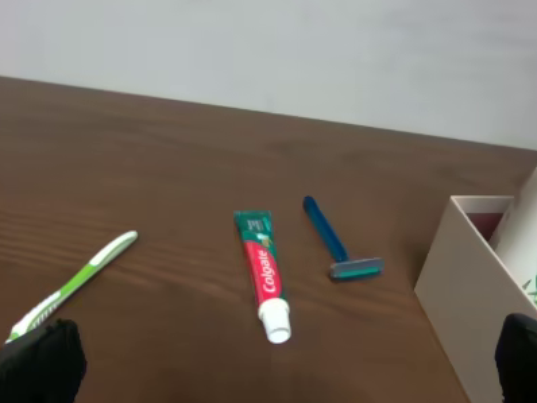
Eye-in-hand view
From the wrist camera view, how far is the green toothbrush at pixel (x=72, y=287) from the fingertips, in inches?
10.2

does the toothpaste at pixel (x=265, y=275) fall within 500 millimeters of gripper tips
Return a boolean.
True

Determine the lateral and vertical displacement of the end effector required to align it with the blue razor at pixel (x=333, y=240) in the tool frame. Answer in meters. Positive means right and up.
[0.046, -0.139]

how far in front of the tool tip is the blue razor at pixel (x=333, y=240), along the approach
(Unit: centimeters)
25.0

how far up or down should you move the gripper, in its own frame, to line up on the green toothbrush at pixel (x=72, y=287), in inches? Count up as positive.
-5.0

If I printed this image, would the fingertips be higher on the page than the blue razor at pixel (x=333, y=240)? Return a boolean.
False

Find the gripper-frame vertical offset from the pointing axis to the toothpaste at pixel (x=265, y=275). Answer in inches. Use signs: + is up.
-5.0

